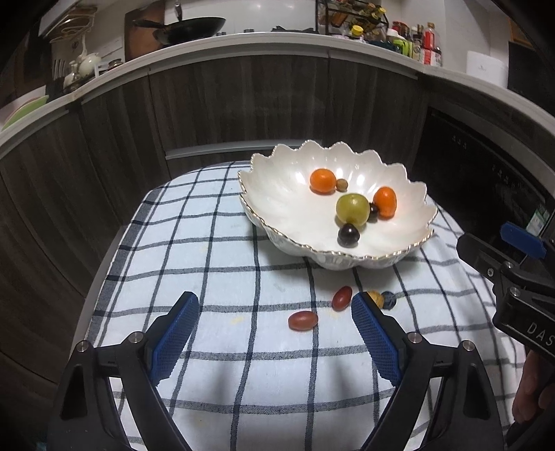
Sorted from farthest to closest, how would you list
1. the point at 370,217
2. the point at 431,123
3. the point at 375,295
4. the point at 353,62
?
the point at 431,123
the point at 353,62
the point at 370,217
the point at 375,295

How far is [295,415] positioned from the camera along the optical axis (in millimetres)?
133

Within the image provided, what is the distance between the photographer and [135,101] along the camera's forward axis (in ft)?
1.677

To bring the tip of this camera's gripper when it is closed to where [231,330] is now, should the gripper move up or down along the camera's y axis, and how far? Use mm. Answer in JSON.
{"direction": "down", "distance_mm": 60}

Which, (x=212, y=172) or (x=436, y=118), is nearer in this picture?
(x=212, y=172)

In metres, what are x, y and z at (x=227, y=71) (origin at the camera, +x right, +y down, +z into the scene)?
(-0.147, -0.508, 0.501)

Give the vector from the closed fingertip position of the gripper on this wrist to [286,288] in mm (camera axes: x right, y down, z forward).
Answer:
(13, 23, 103)

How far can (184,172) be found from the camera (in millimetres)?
744

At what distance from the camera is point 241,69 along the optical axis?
0.501 m

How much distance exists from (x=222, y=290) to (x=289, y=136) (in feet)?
2.029

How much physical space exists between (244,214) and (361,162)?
0.236m

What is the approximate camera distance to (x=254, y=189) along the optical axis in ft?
0.971

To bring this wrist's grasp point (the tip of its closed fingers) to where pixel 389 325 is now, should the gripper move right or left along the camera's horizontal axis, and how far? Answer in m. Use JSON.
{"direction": "right", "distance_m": 0.050}

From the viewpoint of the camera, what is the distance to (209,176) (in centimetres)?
41.0

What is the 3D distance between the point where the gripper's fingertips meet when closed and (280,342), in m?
0.088

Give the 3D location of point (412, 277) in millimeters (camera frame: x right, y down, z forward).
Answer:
(179, 53, 232)

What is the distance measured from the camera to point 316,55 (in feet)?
1.553

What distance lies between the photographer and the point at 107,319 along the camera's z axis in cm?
18.3

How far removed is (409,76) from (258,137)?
618 mm

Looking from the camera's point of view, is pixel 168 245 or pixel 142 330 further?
pixel 168 245

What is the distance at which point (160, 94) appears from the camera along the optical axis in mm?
518

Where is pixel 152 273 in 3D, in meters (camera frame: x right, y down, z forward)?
(-0.157, 0.048, 0.239)

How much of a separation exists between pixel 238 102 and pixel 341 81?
0.348 metres

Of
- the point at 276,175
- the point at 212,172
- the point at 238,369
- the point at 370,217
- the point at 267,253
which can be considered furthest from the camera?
the point at 212,172

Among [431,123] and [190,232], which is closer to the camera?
[190,232]

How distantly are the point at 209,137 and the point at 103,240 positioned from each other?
0.680 metres

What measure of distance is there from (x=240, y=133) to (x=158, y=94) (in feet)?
1.085
